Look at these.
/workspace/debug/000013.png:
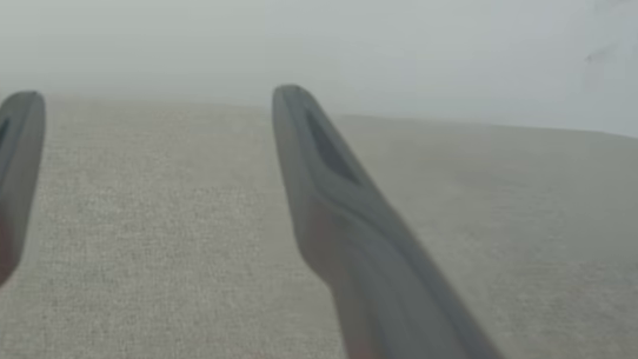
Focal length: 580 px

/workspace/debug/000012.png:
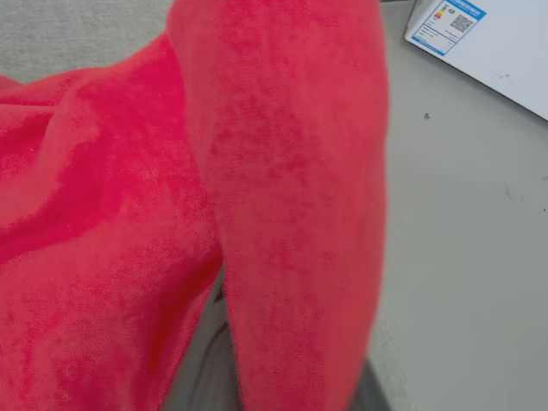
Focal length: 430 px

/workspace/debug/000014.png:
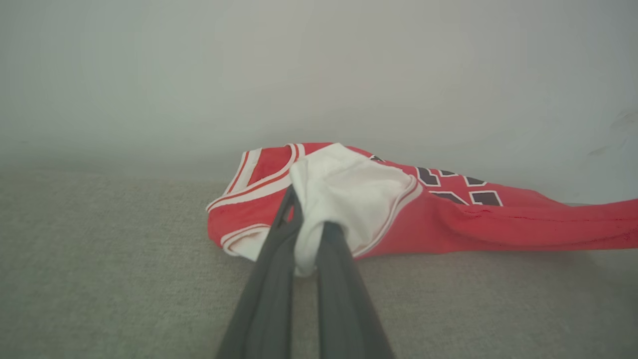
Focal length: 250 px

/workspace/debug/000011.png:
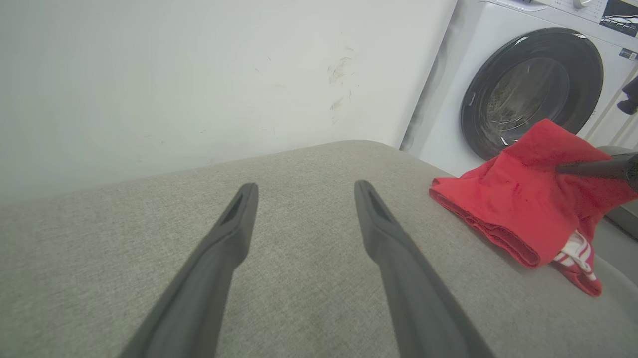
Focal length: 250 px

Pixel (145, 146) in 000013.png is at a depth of 409 millimetres.
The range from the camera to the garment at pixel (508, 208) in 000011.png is 286 millimetres.
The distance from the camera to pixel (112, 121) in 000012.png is 127 millimetres.
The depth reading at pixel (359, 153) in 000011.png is 458 millimetres.
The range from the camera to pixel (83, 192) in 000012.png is 126 millimetres.
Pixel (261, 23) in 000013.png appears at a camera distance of 647 millimetres.
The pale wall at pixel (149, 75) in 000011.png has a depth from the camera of 370 millimetres.
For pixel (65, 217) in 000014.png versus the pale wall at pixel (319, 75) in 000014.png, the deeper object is the pale wall at pixel (319, 75) in 000014.png.
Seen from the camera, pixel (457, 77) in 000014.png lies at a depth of 354 millimetres.
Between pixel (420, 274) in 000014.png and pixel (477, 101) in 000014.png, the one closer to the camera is pixel (420, 274) in 000014.png.
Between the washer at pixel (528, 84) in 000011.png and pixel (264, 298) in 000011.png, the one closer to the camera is pixel (264, 298) in 000011.png.
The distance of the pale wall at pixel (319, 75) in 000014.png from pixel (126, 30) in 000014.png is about 247 millimetres.
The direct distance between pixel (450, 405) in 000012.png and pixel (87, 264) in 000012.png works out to 541 millimetres.
